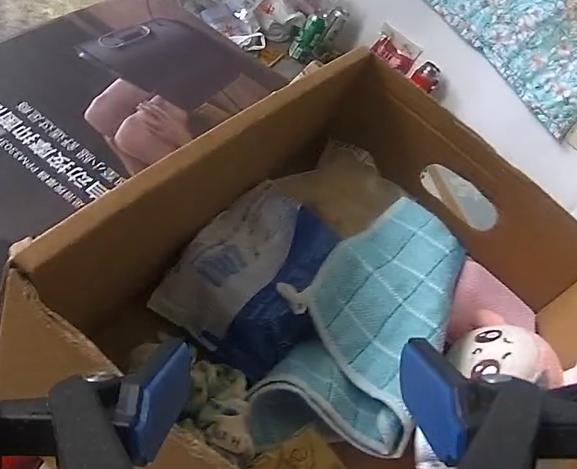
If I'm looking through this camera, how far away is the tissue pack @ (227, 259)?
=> 0.344 m
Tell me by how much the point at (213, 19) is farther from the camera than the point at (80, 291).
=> 1.390 m
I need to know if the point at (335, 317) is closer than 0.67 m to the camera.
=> yes
